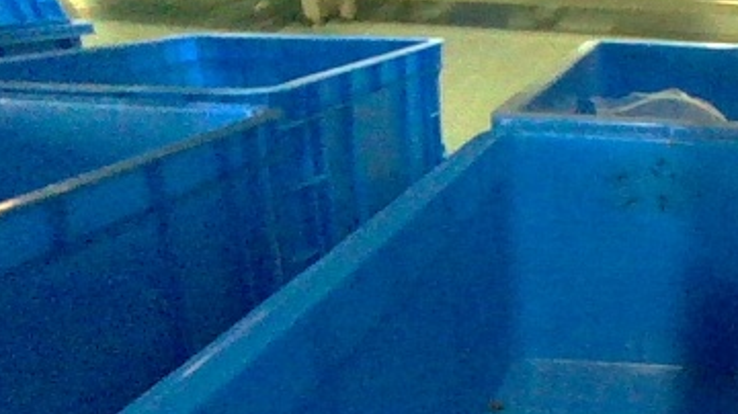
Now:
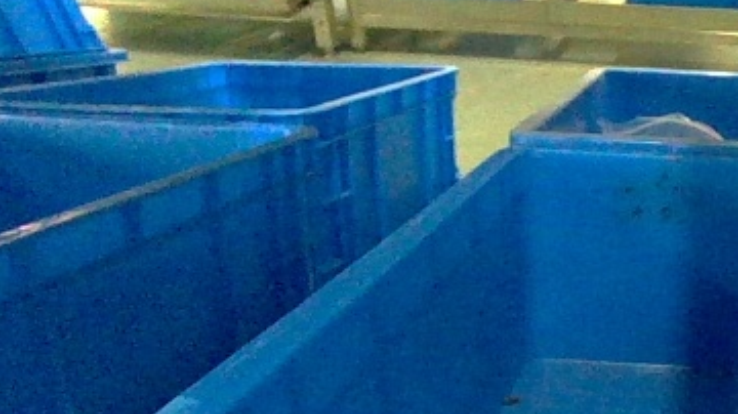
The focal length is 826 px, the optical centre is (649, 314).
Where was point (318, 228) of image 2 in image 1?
[288, 216]
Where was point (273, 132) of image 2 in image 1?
[234, 113]
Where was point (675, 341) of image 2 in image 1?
[674, 339]
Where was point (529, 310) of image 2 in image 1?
[515, 307]
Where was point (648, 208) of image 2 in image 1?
[643, 196]
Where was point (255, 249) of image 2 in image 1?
[211, 243]
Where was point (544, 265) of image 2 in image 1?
[530, 258]
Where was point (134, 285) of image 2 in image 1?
[63, 292]
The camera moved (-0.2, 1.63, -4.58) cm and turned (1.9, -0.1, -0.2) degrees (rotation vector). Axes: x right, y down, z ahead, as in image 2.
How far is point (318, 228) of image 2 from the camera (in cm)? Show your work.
Match in image 1: (288, 216)
Lens distortion: small
Corrected for the turn = (288, 216) rotated by (-1.9, 0.1, 0.2) degrees = (291, 242)
Disparity in x = 291 - 318 = -27 px
Pixels from centre = 291 - 649 = -358 px
Depth = (focal length * move right - pixels from centre * move ahead) / disparity = (826 * (-0.2) - (-358) * (-4.58)) / (-27) = (-165.2 - 1639.64) / (-27) = -1804.84 / (-27) = 66.8 cm
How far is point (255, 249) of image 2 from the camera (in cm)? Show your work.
Match in image 1: (211, 243)
Lens distortion: small
Corrected for the turn = (211, 243) rotated by (-1.9, 0.1, 0.2) degrees = (214, 269)
Disparity in x = 214 - 255 = -41 px
Pixels from centre = 214 - 649 = -435 px
Depth = (focal length * move right - pixels from centre * move ahead) / disparity = (826 * (-0.2) - (-435) * (-4.58)) / (-41) = (-165.2 - 1992.3) / (-41) = -2157.5 / (-41) = 52.6 cm
